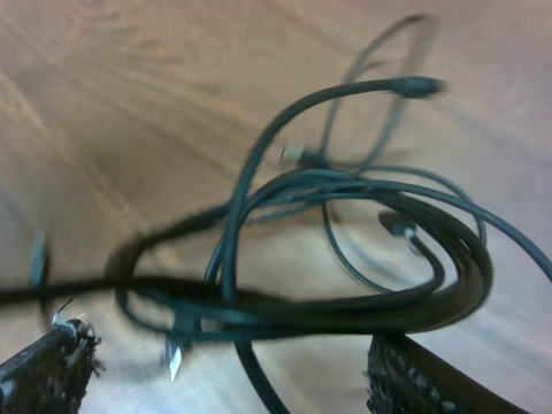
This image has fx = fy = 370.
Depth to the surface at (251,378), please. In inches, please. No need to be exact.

That's 9 in.

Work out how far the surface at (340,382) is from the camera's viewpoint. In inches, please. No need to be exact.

Roughly 9 in.

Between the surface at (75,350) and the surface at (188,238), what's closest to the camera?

Closer: the surface at (75,350)

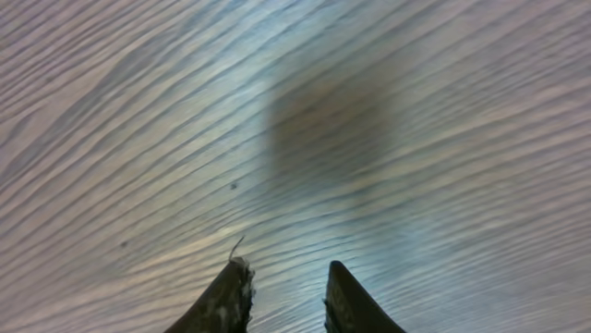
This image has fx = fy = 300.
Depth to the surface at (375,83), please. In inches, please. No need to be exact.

That's 7 in.

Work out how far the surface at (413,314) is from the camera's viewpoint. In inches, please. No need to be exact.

Roughly 8 in.

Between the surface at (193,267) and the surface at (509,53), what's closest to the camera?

Closer: the surface at (509,53)

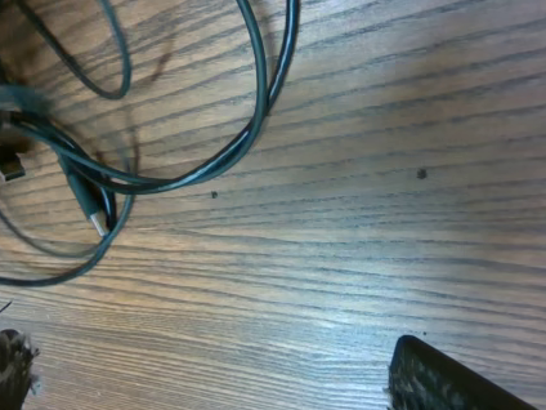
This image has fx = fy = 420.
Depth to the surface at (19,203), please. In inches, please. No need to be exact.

That's 10 in.

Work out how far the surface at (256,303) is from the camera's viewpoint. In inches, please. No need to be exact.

Roughly 9 in.

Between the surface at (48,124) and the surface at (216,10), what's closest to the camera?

Closer: the surface at (216,10)

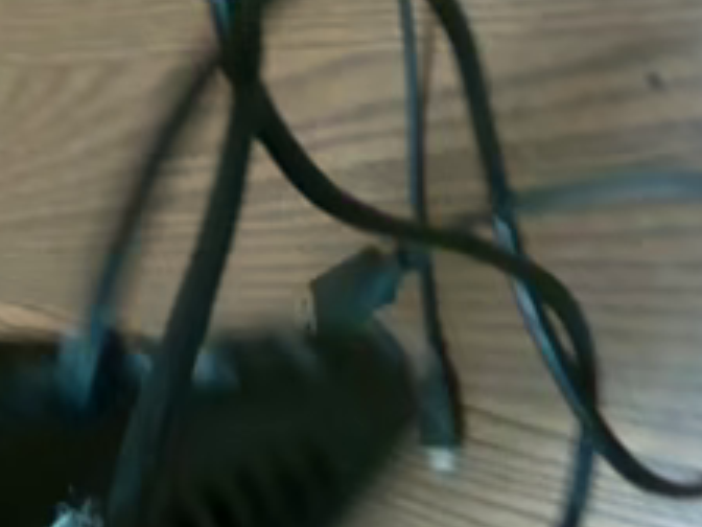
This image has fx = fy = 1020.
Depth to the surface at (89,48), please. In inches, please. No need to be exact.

That's 18 in.

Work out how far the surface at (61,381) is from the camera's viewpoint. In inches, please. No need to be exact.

Roughly 5 in.

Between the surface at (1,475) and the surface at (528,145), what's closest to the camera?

Closer: the surface at (1,475)

